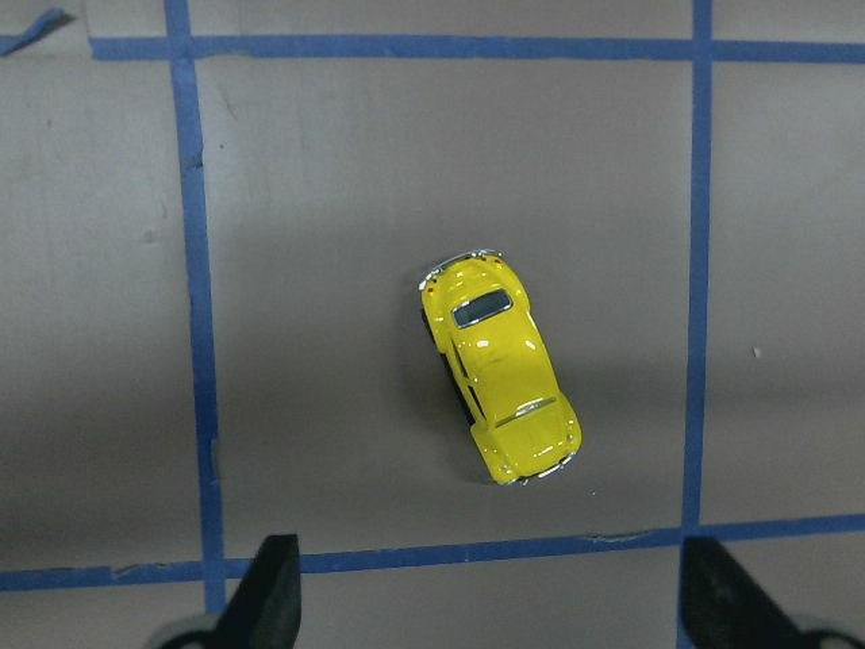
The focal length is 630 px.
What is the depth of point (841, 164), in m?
0.312
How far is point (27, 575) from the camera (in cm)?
29.1
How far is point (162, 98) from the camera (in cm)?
27.3
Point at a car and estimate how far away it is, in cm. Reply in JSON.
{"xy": [476, 311], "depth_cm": 26.8}
